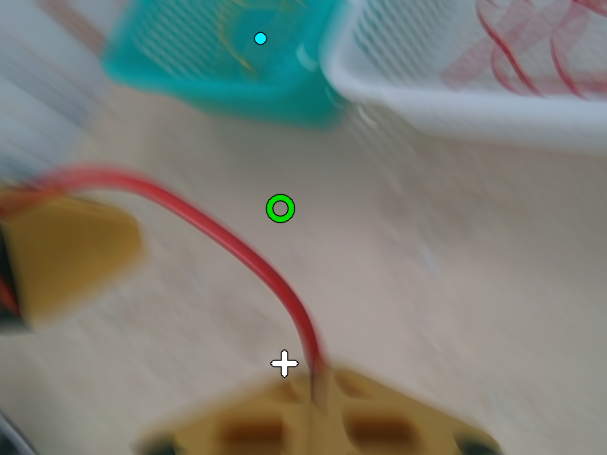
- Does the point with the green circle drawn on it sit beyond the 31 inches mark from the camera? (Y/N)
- N
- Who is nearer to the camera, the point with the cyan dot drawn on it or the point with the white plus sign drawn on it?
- The point with the white plus sign drawn on it
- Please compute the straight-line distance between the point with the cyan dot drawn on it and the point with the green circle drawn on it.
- 9.1 inches
